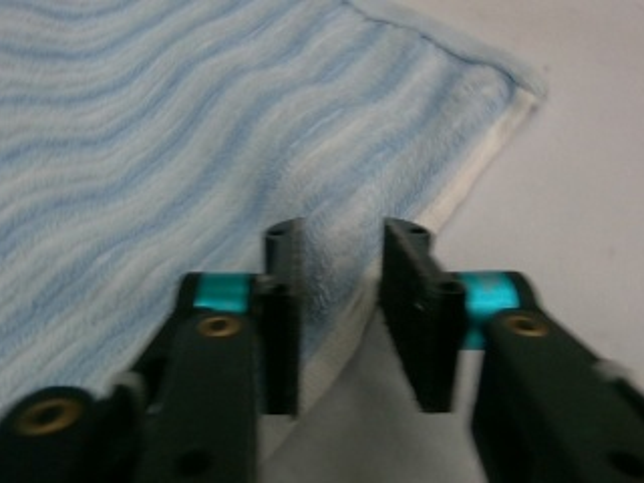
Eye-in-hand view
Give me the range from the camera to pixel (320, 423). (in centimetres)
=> Around 9.6cm.
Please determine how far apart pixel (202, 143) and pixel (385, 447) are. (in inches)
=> Around 3.7in.
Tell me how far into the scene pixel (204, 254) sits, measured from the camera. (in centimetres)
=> Around 10.0cm.
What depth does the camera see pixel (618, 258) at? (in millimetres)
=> Around 116mm.
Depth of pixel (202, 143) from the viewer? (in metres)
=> Around 0.126m.
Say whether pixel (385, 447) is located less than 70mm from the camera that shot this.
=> No.
